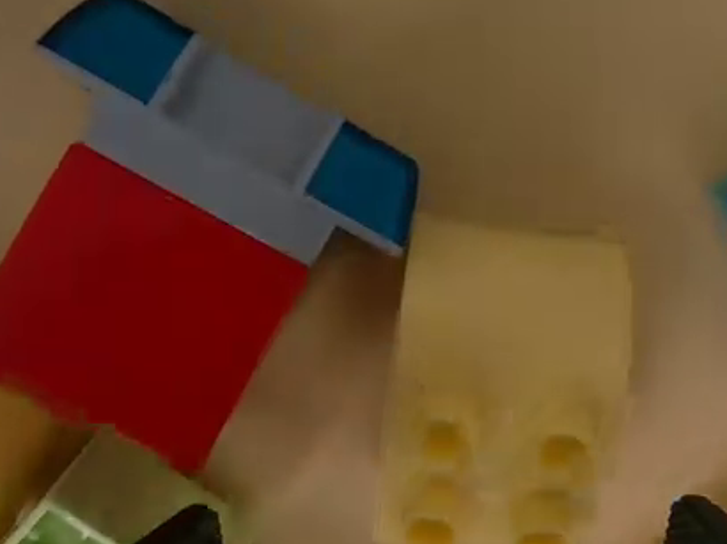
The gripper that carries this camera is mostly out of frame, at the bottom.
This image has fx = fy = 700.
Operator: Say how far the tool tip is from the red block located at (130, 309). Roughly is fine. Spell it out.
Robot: Two inches
